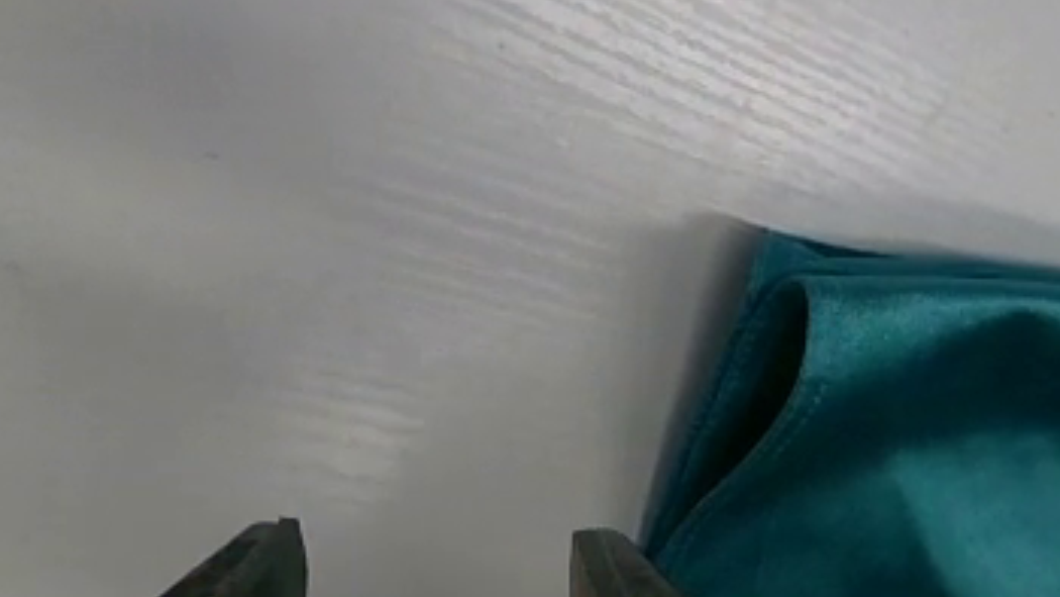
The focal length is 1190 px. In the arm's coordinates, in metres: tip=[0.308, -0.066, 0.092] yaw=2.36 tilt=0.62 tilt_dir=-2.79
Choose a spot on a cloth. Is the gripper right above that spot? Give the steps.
Cloth: at (1013, 504)
Going straight down, the gripper lands at: (322, 364)
Offset right in the image ~ 0.162 m
Offset up in the image ~ -0.048 m
Image right, in the arm's axes = (cos(yaw), sin(yaw)) = (cos(2.36), sin(2.36)) = (-0.710, 0.704)
Image up, in the arm's axes = (-sin(yaw), cos(yaw)) = (-0.704, -0.710)
Move = offset right * image right + offset up * image up = 0.162 * (-0.710, 0.704) + (-0.048) * (-0.704, -0.710) = (-0.081, 0.148) m
New position = tip + move = (0.308, -0.066) + (-0.081, 0.148) = (0.227, 0.082) m
Distance to move = sqrt((-0.081)**2 + 0.148**2) = 0.169 m
Lined up (within 0.02 m)? 0.169 >= 0.02, so no
